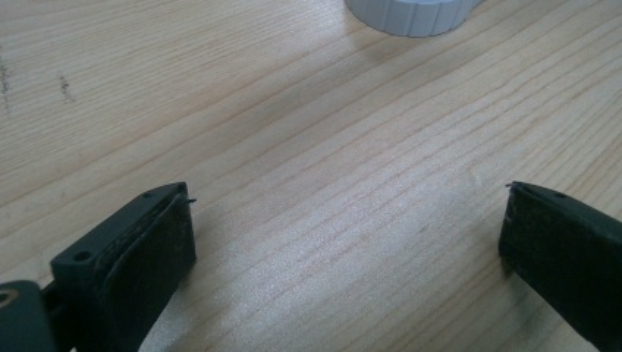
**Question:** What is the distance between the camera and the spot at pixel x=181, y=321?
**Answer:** 8.8 cm

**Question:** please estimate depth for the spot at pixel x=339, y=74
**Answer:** 12.9 cm

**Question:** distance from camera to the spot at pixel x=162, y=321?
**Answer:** 8.8 cm

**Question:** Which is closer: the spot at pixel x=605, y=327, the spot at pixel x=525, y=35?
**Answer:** The spot at pixel x=605, y=327

